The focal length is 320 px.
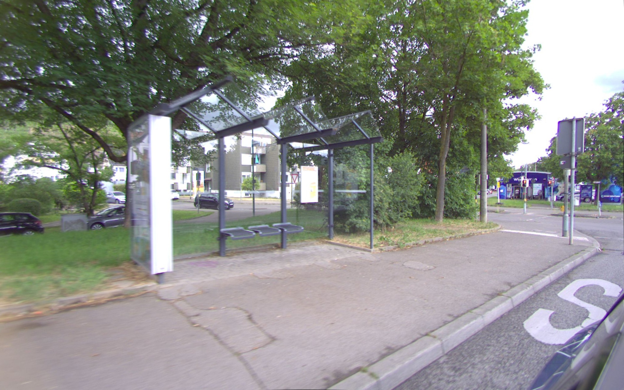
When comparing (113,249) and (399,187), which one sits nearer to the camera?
(113,249)

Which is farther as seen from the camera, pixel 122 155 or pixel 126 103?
pixel 122 155

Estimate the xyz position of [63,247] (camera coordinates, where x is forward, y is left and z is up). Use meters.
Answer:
(6.60, 4.99, -1.10)

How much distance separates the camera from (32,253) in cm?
536

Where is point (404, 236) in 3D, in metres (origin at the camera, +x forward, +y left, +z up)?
(8.46, -2.53, -1.15)

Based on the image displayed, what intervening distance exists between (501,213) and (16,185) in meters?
35.0

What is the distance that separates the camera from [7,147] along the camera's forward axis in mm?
19889

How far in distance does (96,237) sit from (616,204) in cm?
4376

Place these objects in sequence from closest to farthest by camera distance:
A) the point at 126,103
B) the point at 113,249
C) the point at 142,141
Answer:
the point at 113,249
the point at 126,103
the point at 142,141

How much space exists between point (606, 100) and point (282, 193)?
154ft

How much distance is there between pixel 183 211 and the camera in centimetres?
2673

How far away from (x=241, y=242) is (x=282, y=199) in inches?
51.2

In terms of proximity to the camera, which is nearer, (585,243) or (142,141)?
(585,243)

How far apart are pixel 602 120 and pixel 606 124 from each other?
284 centimetres

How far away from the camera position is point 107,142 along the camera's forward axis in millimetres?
22317

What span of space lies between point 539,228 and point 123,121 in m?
16.4

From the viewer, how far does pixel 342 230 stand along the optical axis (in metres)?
9.75

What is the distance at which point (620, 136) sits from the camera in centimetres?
2997

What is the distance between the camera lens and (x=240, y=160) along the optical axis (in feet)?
163

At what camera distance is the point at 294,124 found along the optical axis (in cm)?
1926

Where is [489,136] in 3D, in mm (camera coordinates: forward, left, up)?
(16930, -9550, 2770)

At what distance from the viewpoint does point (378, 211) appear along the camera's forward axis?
9.43 meters

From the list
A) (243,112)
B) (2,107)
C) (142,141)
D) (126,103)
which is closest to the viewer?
(243,112)
